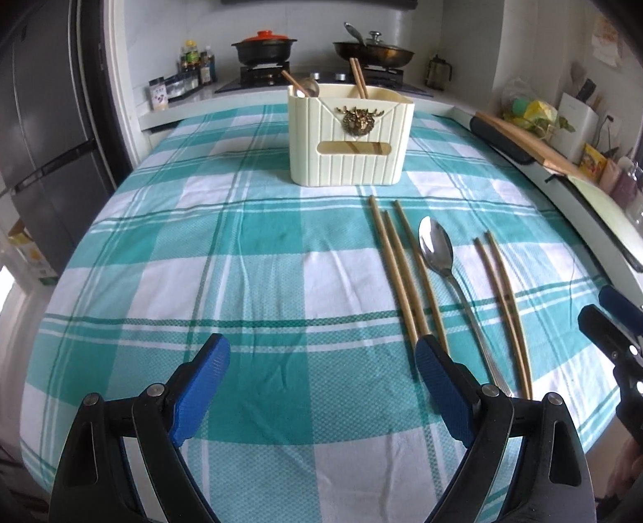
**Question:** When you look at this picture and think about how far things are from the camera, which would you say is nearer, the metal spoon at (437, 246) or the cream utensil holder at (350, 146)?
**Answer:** That would be the metal spoon.

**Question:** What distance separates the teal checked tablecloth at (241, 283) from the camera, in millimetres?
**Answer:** The camera is 228mm from the teal checked tablecloth at (241, 283).

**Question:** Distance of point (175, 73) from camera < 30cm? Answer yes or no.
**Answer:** No.

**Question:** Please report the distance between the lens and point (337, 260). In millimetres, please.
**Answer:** Depth: 251mm.

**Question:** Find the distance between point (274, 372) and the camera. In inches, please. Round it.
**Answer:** I'd say 7in.

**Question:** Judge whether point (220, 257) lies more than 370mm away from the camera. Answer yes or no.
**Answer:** No.

